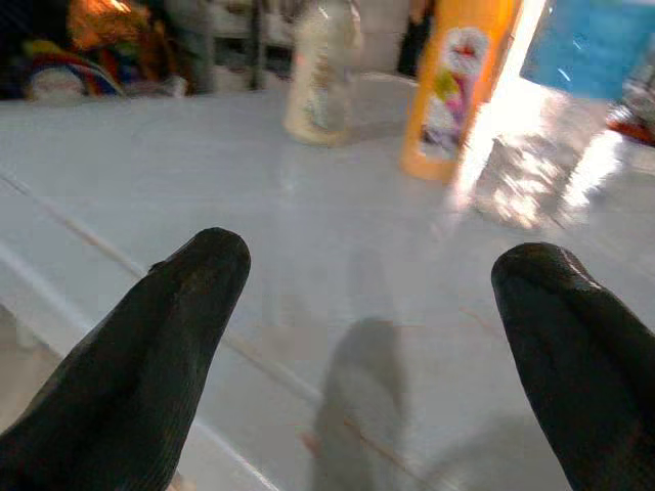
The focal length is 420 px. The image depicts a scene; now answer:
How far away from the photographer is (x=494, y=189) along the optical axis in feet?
0.945

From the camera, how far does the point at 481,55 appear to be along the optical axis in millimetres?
280

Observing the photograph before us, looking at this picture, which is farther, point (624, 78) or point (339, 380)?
point (624, 78)

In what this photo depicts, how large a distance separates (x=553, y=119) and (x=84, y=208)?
0.897 ft

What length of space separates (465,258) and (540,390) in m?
0.156

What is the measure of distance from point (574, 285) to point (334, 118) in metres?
0.314

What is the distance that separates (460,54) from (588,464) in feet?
0.898

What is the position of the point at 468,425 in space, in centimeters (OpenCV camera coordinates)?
(4.6, 6.0, 13.5)

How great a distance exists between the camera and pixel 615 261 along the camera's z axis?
26.4 centimetres

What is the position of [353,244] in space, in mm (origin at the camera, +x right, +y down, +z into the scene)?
(14, 2, 224)

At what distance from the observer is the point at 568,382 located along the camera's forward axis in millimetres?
73

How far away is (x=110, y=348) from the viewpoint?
0.199 feet

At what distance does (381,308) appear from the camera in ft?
0.598

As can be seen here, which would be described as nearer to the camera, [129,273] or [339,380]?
[339,380]

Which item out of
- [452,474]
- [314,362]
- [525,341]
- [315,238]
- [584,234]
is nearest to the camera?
[525,341]

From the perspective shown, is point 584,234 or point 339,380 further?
point 584,234

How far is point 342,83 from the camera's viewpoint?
354 millimetres

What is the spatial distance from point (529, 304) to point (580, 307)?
0.042 feet

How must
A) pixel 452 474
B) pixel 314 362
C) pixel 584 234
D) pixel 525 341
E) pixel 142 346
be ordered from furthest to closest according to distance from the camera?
pixel 584 234, pixel 314 362, pixel 452 474, pixel 525 341, pixel 142 346

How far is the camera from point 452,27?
0.905ft

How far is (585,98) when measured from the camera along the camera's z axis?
23.8 centimetres

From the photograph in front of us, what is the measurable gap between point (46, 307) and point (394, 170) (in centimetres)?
24.9

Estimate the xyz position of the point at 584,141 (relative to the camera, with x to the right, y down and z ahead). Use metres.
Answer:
(0.158, -0.062, 0.252)
